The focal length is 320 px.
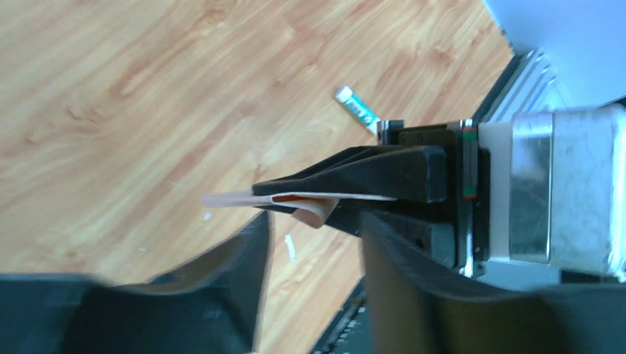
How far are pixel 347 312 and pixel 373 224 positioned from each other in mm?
352

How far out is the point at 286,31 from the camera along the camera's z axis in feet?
1.291

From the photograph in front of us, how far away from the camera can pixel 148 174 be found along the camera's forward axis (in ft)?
1.064

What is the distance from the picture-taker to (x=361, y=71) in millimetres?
443

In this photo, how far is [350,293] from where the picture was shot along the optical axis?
0.435 m

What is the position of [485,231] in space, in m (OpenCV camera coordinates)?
(0.071, 0.022, 0.136)

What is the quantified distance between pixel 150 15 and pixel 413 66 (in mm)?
356

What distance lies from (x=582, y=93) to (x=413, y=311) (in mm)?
816

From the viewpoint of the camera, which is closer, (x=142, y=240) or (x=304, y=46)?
(x=142, y=240)

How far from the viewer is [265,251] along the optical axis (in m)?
0.130

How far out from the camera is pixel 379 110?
0.457 metres

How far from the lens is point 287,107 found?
1.290 feet

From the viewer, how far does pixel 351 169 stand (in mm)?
163

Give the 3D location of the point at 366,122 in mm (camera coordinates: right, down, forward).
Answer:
(64, -78, 431)

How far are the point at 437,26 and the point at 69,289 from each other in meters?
0.584

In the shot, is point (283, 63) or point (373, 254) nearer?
point (373, 254)

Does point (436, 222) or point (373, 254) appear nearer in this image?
point (373, 254)
